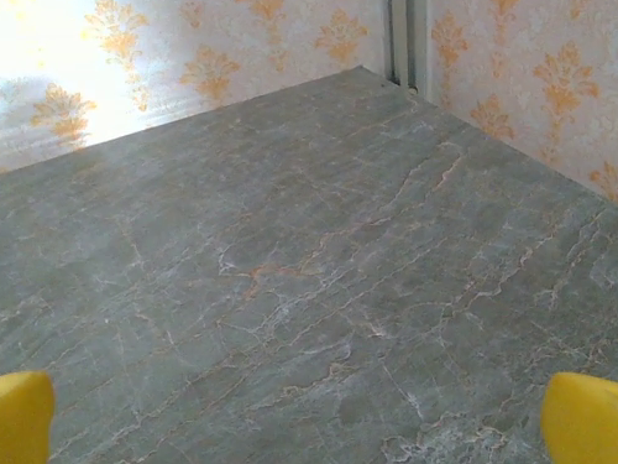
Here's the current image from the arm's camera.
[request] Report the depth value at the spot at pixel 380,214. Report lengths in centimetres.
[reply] Close to 31.0 cm.
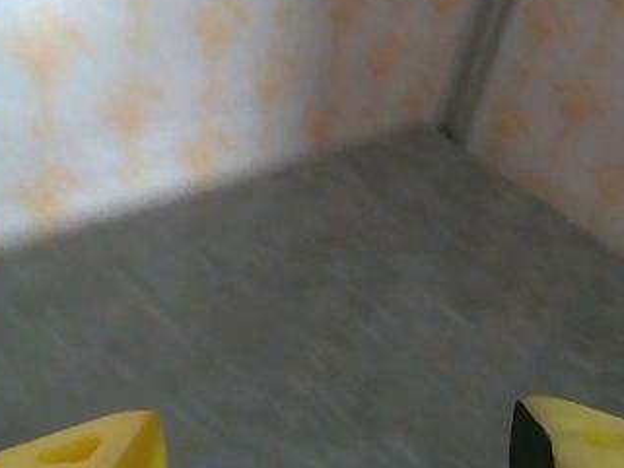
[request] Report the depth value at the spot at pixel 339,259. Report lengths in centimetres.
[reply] Close to 65.7 cm.
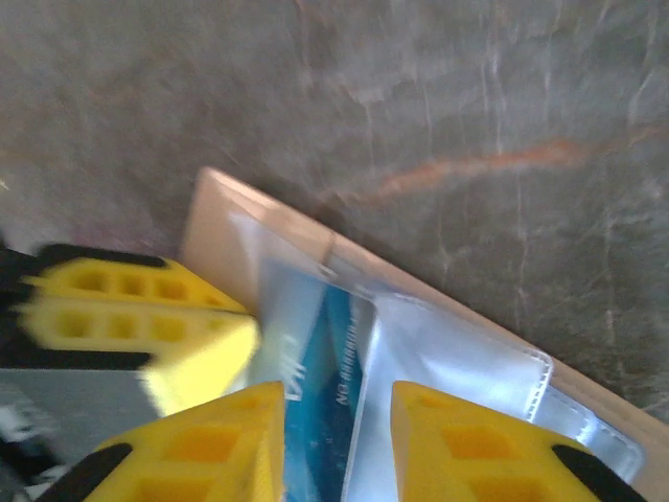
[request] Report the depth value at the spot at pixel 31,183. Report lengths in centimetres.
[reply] Close to 26.2 cm.
